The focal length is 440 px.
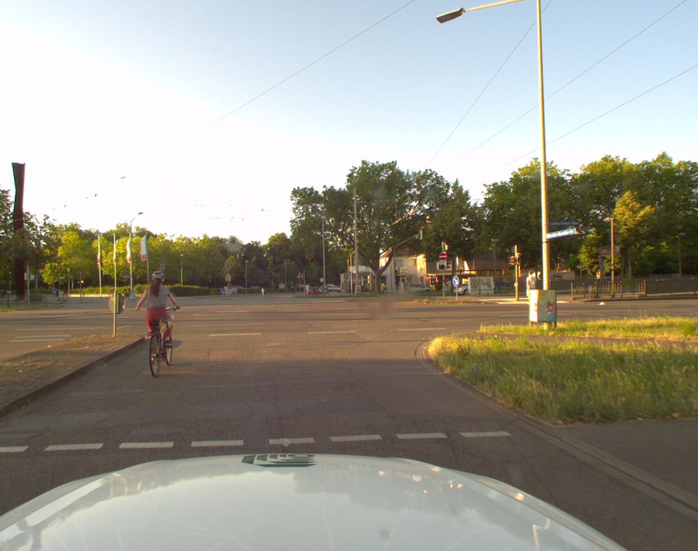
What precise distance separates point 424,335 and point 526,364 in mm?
5066

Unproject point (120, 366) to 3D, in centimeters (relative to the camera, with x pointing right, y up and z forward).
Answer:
(-433, -170, 773)

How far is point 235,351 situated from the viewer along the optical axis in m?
9.75

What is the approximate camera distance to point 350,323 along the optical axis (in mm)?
16208

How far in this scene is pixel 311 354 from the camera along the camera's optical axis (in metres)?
9.63

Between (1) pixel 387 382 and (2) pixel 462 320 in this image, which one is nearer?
(1) pixel 387 382

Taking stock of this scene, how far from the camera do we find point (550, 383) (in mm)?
6716

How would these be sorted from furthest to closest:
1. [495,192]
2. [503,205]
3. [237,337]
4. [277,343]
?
[495,192], [503,205], [237,337], [277,343]

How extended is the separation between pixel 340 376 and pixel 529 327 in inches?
319

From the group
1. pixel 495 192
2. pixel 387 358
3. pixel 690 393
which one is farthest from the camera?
pixel 495 192

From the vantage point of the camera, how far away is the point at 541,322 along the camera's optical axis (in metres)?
13.4

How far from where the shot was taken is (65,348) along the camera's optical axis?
897 centimetres

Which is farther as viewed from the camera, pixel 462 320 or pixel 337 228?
pixel 337 228

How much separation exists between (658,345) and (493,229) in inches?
2080

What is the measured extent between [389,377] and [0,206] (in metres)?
66.4

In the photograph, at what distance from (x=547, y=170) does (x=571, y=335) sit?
461cm

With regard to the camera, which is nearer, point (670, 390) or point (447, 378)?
point (670, 390)

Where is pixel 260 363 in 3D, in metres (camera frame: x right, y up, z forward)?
(-1.75, -1.68, 8.36)

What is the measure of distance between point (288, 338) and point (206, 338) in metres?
2.38

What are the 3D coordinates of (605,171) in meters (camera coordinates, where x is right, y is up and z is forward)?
(32.35, 13.25, 64.62)

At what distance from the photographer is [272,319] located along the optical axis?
58.4 ft

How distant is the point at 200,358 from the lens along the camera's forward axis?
8795 millimetres

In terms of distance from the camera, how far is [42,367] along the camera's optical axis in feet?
22.3
